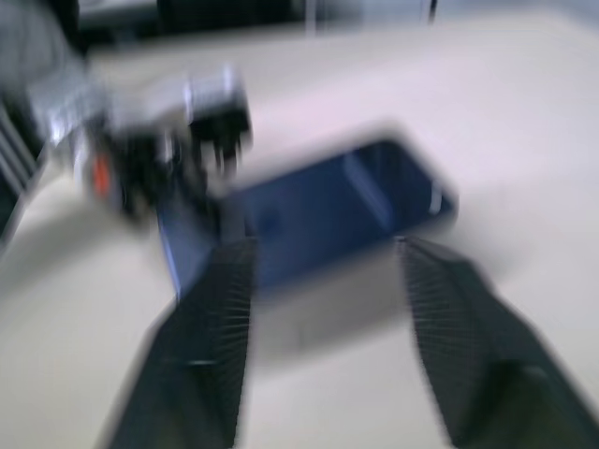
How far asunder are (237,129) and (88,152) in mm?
97

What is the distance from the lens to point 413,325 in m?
0.090

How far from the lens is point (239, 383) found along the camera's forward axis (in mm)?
74

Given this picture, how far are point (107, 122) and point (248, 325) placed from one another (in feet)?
0.667

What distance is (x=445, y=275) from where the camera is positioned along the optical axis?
0.075m

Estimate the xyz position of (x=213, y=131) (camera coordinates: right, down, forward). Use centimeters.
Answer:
(-5.6, -6.5, 25.7)

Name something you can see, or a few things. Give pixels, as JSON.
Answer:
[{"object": "slim dark navy-blue phone", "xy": [323, 220]}]

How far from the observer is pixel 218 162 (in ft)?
0.911

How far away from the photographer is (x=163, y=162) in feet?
0.753

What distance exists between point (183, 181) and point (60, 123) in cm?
8.7

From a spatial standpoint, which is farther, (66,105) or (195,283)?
(66,105)

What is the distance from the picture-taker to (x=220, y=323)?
0.066 m

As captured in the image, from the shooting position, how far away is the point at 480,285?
0.073m

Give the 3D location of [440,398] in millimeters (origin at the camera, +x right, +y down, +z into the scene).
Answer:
(30, 36, 75)

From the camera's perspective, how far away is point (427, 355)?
8.1cm
